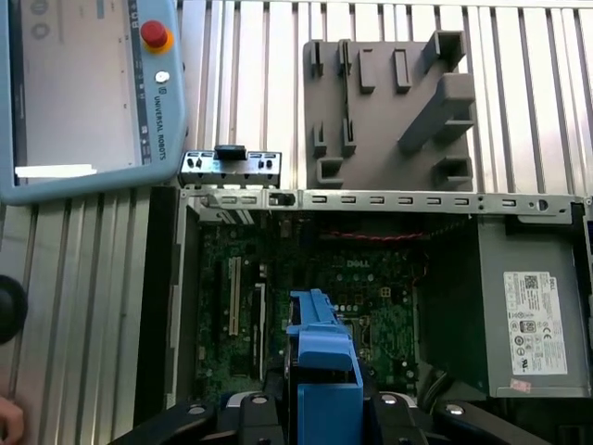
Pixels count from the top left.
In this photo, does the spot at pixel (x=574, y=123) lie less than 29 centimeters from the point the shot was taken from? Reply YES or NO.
NO
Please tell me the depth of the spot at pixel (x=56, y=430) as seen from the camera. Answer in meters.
0.406 meters
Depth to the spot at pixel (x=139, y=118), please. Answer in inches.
17.0 inches
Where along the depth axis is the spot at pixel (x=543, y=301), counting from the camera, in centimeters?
28.5 centimeters
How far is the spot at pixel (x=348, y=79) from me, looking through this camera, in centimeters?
47.5 centimeters
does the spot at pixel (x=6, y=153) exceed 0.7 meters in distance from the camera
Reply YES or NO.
NO
